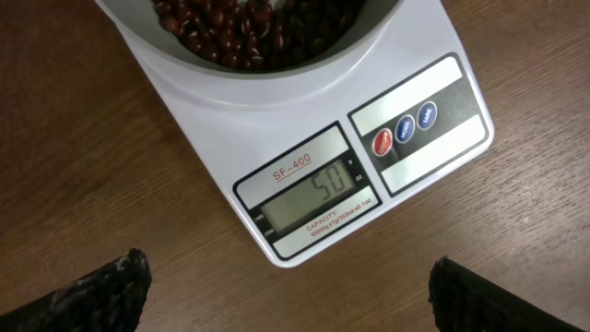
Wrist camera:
the scale display seen at column 326, row 185 L-R distance from jaws ... right: 1.8 cm
the scale display seen at column 326, row 185 depth estimate ... 16.9 cm
